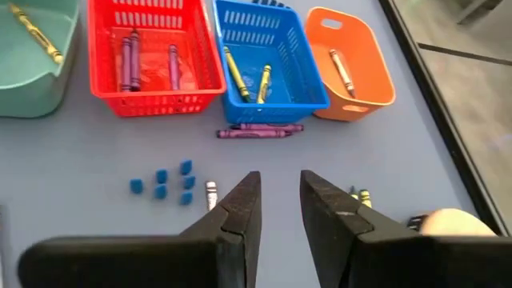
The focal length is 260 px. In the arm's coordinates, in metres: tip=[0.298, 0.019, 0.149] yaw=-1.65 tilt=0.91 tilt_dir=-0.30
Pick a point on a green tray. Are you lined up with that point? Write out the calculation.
Green tray: at (24, 51)
Going straight down, the gripper lands at: (220, 244)
Gap right in the picture ≈ -0.211 m
Gap up in the picture ≈ 0.167 m
Picture right, in the arm's axes = (cos(yaw), sin(yaw)) = (cos(-1.65), sin(-1.65)) = (-0.079, -0.997)
Picture up, in the arm's axes = (-sin(yaw), cos(yaw)) = (0.997, -0.079)
Move = gap right * picture right + gap up * picture up = -0.211 * (-0.079, -0.997) + 0.167 * (0.997, -0.079) = (0.183, 0.197) m
Target = tip + move = (0.298, 0.019) + (0.183, 0.197) = (0.481, 0.216) m
Length of the move = sqrt(0.183^2 + 0.197^2) = 0.269 m
Lined up (within 0.02 m)? 0.269 >= 0.02, so no
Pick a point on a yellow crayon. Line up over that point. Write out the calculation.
Yellow crayon: at (266, 77)
Going straight down, the gripper lands at: (220, 244)
Gap right in the picture ≈ 0.041 m
Gap up in the picture ≈ 0.203 m
Picture right, in the arm's axes = (cos(yaw), sin(yaw)) = (cos(-1.65), sin(-1.65)) = (-0.079, -0.997)
Picture up, in the arm's axes = (-sin(yaw), cos(yaw)) = (0.997, -0.079)
Move = gap right * picture right + gap up * picture up = 0.041 * (-0.079, -0.997) + 0.203 * (0.997, -0.079) = (0.199, -0.057) m
Target = tip + move = (0.298, 0.019) + (0.199, -0.057) = (0.497, -0.038) m
Length of the move = sqrt(0.199^2 + (-0.057)^2) = 0.207 m
Lined up to begin with (within 0.02 m)? 0.207 >= 0.02, so no
